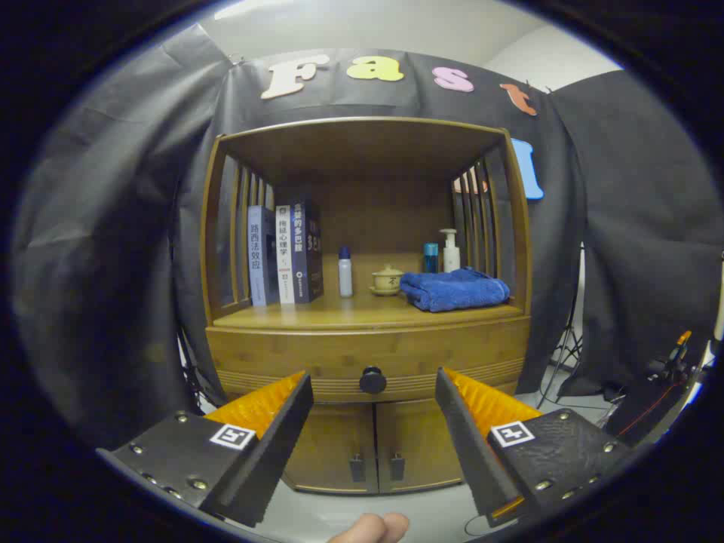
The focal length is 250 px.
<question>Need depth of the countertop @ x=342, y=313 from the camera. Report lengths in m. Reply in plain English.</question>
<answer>Seen from the camera, the countertop @ x=342, y=313 lies at a depth of 0.431m.</answer>
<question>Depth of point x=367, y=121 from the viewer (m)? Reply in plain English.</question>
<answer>From where the picture was taken, point x=367, y=121 is about 0.340m away.</answer>
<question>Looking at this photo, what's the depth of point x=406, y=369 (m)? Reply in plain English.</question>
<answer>Looking through the camera, point x=406, y=369 is about 0.346m away.</answer>
